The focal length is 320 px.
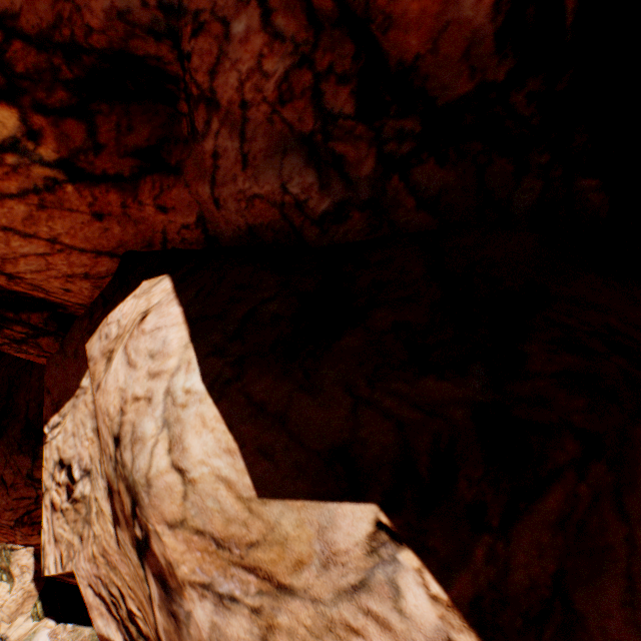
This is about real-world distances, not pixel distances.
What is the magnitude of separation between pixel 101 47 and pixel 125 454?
5.63m

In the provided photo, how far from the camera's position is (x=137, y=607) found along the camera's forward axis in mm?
5242

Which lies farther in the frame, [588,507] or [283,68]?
[283,68]

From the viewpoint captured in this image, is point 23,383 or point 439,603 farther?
point 23,383

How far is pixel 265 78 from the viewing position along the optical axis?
4.08 metres

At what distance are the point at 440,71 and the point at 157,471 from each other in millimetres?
6185

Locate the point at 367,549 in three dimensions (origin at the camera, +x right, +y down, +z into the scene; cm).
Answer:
(47, 230, 321)

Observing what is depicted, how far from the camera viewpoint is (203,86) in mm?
4316

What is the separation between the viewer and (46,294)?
6.91m

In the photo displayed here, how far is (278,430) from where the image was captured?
11.6ft

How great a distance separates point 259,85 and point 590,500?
18.7ft

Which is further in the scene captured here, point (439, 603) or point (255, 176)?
point (255, 176)

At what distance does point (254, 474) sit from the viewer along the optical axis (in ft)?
12.0

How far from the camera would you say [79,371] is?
7.35 metres

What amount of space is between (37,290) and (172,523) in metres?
5.84

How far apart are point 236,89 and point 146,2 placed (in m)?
1.41

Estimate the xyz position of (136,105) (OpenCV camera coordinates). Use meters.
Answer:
(-2.95, -3.45, 5.14)

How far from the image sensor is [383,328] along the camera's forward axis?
379 cm

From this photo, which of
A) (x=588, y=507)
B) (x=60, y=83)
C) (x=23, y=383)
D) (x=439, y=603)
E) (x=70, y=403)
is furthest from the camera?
(x=23, y=383)

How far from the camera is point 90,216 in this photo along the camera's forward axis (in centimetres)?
565

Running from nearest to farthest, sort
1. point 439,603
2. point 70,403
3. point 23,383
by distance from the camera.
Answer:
point 439,603 → point 70,403 → point 23,383

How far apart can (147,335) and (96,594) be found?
496cm

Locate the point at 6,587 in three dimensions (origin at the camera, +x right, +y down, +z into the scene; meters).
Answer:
(-24.78, 21.07, 25.30)
